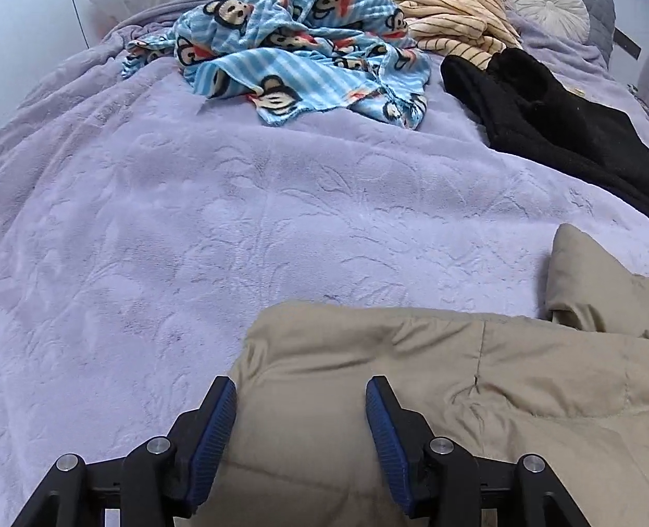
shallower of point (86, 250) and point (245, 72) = point (86, 250)
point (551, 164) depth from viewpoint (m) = 0.274
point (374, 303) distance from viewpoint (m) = 0.182
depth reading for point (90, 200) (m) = 0.238
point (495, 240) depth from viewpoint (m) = 0.221
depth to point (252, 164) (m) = 0.236
